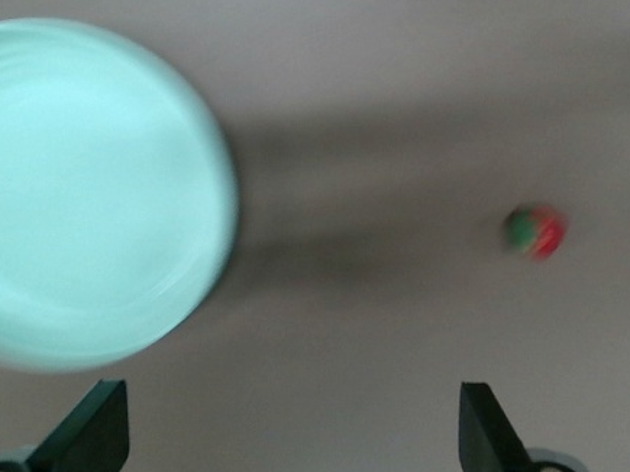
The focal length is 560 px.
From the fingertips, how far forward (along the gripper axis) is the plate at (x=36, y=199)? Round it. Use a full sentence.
Only counting the approach direction, the plate is forward of the fingertip plane by 17 cm.
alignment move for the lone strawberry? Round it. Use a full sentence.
For a straight-on approach to the lone strawberry, shift the end effector 14 cm right and 1 cm up.
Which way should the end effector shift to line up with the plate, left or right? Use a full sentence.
To grasp the plate, the jaws have to slide left.
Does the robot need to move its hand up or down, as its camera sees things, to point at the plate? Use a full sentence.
To point right at the plate, the image-frame shift for the gripper is up.
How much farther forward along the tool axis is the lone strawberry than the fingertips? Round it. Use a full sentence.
Measured along the approach axis, the fingertips are short of the lone strawberry by 19 cm.
